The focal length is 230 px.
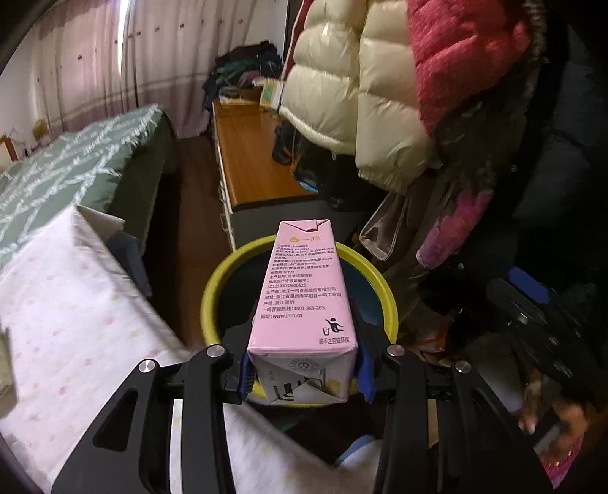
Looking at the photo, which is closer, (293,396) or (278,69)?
(293,396)

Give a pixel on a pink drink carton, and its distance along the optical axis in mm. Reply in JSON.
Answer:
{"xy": [304, 296], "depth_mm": 104}

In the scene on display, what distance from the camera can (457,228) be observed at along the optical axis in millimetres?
259

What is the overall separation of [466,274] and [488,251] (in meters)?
0.053

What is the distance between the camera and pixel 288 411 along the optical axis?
0.446 m

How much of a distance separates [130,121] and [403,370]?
6.120 feet

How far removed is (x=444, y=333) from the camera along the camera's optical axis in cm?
56.1

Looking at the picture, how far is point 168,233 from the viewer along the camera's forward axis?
4.371ft

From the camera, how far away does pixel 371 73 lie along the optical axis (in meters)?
0.224

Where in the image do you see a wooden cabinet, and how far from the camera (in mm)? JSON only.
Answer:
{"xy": [247, 159], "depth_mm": 780}

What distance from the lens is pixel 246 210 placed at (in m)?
0.606

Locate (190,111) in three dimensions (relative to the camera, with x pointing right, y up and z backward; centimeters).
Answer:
(-129.4, 161.2, -213.7)

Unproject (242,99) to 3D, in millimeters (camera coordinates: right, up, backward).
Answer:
(-444, 1135, -1452)

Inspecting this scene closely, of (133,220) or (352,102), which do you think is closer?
(352,102)

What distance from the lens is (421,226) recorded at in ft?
1.252

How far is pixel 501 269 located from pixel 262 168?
70.8 cm

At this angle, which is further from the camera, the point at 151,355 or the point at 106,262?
the point at 106,262

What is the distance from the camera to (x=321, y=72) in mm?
298

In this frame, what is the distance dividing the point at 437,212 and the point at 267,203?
1.414ft

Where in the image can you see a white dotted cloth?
(64,315)

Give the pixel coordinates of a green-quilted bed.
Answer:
(75,167)
